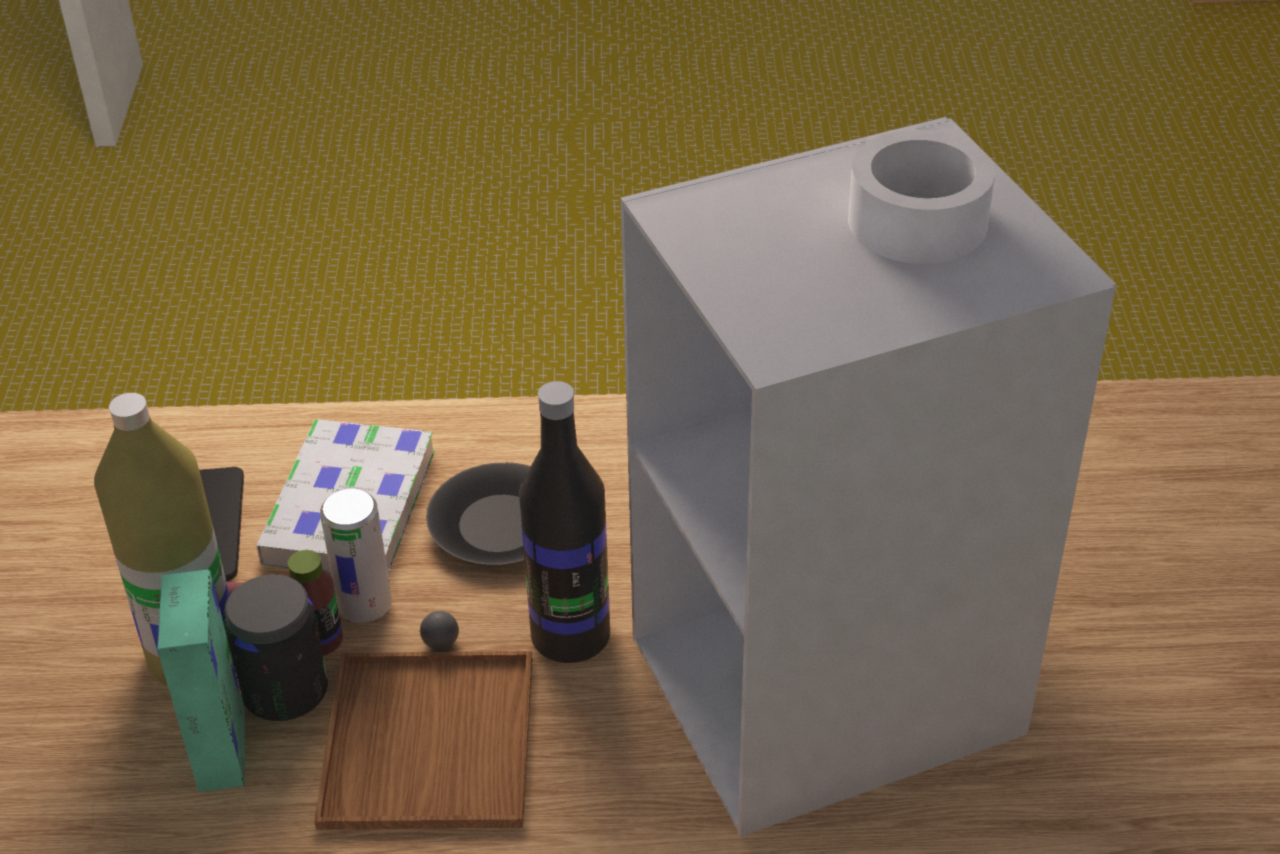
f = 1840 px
- camera-to-bottle at 564,538 distance (m): 1.61
- dist the bottle at 564,538 to the jar at 275,647 (m): 0.27
- point-to-point distance the point at 1226,339–the tray at 427,741 (m): 2.04
- d(the point at 647,514, the point at 258,683) (m): 0.38
- the jar at 275,647 z distance from camera (m): 1.61
- the point at 647,514 distance from lens (m): 1.63
- the point at 326,654 → the point at 330,614 length (m): 0.05
- the point at 330,614 camera depth (m): 1.71
